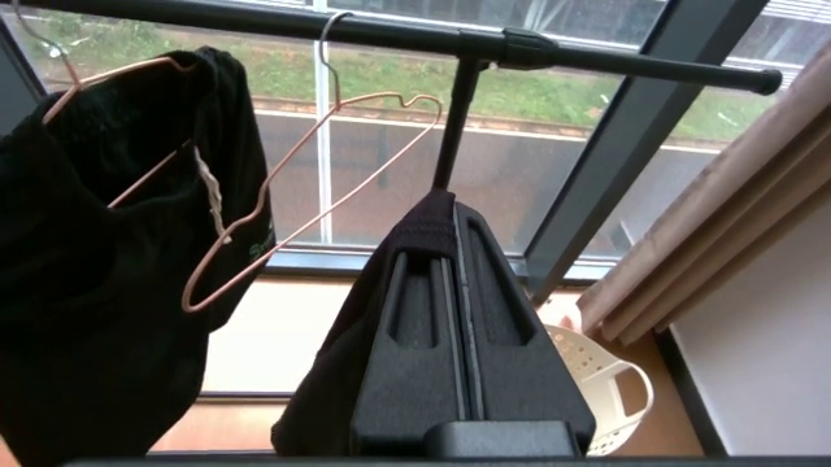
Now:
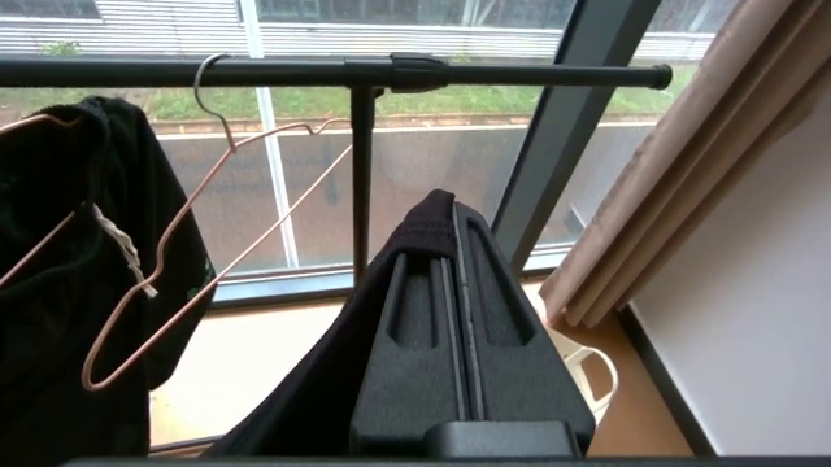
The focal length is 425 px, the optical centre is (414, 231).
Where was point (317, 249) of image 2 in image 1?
[363, 229]
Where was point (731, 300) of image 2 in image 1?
[784, 336]
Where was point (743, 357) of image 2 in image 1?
[789, 397]
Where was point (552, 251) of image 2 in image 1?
[595, 263]
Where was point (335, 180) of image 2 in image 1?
[392, 164]
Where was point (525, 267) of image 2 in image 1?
[565, 276]
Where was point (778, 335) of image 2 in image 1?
out of view
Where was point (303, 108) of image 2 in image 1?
[373, 88]
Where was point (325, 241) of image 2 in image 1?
[371, 222]
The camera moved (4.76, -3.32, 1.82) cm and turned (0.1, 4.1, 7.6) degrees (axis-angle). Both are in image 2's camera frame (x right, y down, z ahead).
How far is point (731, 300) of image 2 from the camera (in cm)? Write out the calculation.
In image 1: (784, 336)
Lens distortion: small
Without the rotation = (784, 336) rotated by (-0.1, -4.1, -7.6) degrees = (744, 286)
Parallax in y = 286 − 300 = -14 px
Pixels from centre = 286 − 231 = 55 px
Depth = (focal length × move down − pixels from centre × move ahead) / parallax = (425 × (-3.32) − 55 × 1.82) / (-14) = (-1411 − 100.1) / (-14) = -1511.1 / (-14) = 107.9 cm
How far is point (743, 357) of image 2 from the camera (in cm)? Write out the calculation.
In image 1: (789, 397)
Lens distortion: small
Without the rotation = (789, 397) rotated by (-0.1, -4.1, -7.6) degrees = (755, 342)
Parallax in y = 342 − 357 = -15 px
Pixels from centre = 342 − 231 = 111 px
Depth = (focal length × move down − pixels from centre × move ahead) / parallax = (425 × (-3.32) − 111 × 1.82) / (-15) = (-1411 − 202.02) / (-15) = -1613.02 / (-15) = 107.5 cm
